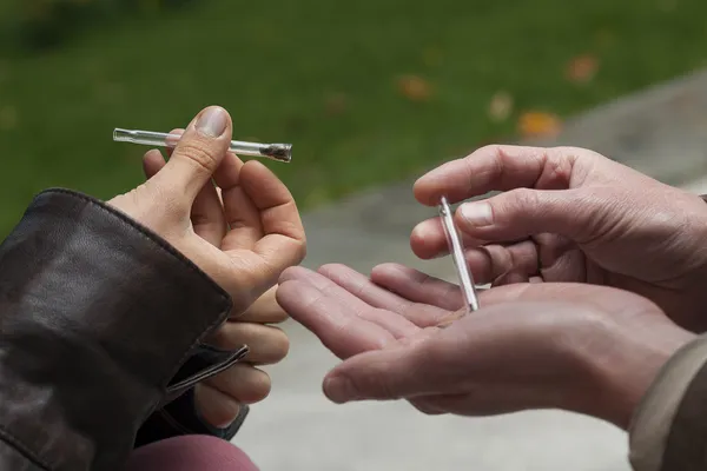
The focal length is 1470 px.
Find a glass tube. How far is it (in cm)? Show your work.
Position in the image: (236, 144)
Opposite edges: (113, 134), (290, 153)
Apparent size = √((290 − 113)² + (153 − 134)²) = 178 px
Actual size ≈ 8.7 cm
Depth = focal length × actual size ÷ apparent size = 1470 × 8.7 ÷ 178 = 71.8 cm
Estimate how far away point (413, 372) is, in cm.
60.3
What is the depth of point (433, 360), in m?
0.60
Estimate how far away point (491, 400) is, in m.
0.60
